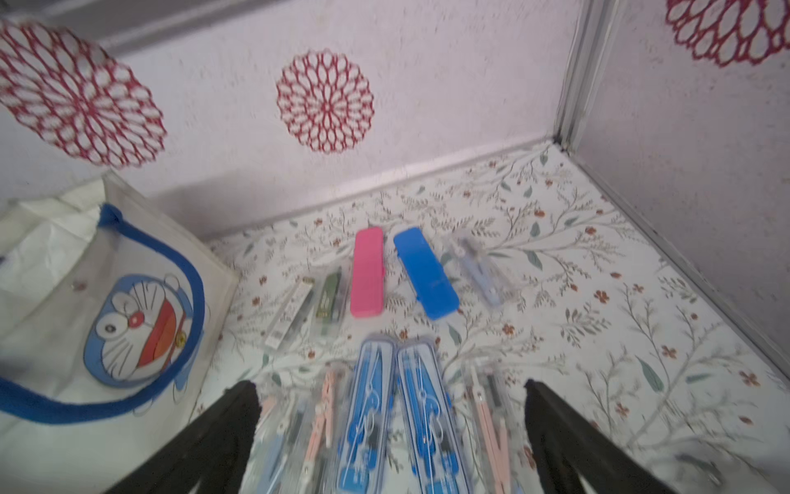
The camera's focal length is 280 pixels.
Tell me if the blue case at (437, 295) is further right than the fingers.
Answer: yes
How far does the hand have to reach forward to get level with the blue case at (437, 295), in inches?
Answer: About 10.3in.
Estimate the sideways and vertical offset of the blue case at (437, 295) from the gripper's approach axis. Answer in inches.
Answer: Shift 2.5in right and 6.0in down.
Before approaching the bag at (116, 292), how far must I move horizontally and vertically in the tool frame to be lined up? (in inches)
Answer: It's 12.0in left and 3.7in down in the gripper's frame.
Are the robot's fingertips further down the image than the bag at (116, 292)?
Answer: Yes.
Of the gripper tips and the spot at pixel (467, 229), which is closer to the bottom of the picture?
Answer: The gripper tips are nearer the bottom of the picture than the spot at pixel (467, 229).
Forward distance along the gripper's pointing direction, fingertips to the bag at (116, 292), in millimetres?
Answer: Around 184mm forward.
